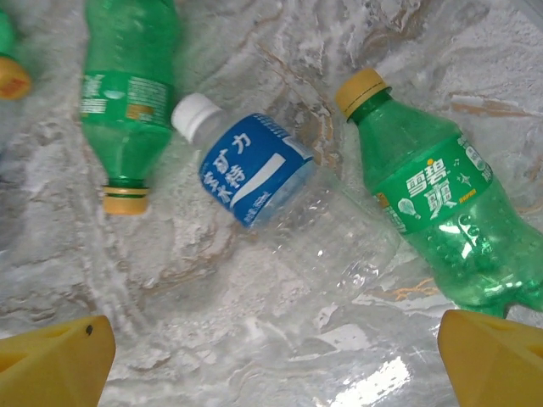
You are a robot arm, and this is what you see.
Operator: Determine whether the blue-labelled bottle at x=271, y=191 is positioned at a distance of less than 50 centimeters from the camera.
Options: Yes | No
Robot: Yes
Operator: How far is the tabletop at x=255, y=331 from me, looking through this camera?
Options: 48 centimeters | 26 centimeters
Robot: 26 centimeters
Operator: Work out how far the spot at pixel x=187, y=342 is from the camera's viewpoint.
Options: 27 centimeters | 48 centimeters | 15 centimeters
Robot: 27 centimeters
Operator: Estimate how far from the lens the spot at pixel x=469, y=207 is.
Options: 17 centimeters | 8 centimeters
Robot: 17 centimeters
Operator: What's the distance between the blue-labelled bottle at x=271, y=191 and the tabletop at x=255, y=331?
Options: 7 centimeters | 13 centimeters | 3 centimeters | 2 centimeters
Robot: 13 centimeters
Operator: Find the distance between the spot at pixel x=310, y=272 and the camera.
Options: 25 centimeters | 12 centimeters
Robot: 25 centimeters
